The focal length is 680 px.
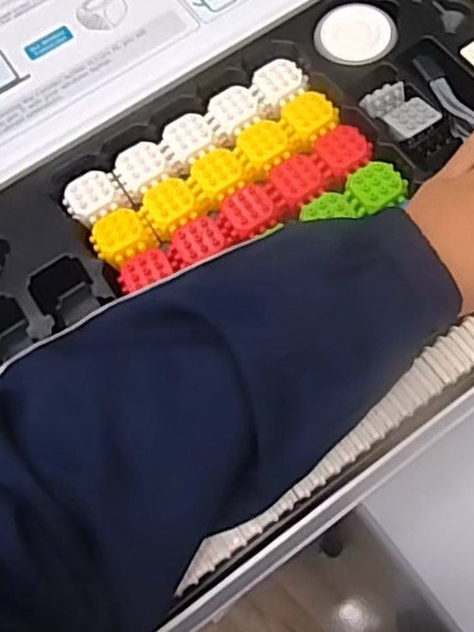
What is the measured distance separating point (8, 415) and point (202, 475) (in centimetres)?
10.5

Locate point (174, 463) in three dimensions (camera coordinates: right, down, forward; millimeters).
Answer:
(-27, 67, 320)

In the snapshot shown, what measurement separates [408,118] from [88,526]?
1.006ft

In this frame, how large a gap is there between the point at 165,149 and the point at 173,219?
0.06 meters

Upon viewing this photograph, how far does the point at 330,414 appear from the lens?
1.088ft

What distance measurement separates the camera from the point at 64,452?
0.33 metres

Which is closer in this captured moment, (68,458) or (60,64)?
(68,458)

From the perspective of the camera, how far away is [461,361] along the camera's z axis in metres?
0.36

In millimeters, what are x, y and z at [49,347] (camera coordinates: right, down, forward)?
(-98, 17, 386)

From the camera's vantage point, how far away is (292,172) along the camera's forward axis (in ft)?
1.45

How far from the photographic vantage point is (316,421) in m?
0.33

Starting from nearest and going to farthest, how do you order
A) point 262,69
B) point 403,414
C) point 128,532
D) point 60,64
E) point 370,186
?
1. point 128,532
2. point 403,414
3. point 370,186
4. point 262,69
5. point 60,64

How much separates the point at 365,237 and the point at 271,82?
18.5cm

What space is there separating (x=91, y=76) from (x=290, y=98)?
18.1cm

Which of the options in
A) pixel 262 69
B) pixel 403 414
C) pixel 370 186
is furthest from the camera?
pixel 262 69

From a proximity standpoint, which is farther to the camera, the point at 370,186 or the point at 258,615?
the point at 258,615

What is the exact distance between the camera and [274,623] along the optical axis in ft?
3.11

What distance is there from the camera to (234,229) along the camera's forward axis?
1.430ft

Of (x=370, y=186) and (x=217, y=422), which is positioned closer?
(x=217, y=422)

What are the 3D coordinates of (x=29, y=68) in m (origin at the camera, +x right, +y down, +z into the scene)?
(-0.164, -0.201, 0.576)

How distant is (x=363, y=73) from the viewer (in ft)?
1.50

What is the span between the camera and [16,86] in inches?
22.42

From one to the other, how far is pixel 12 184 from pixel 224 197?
0.455 ft
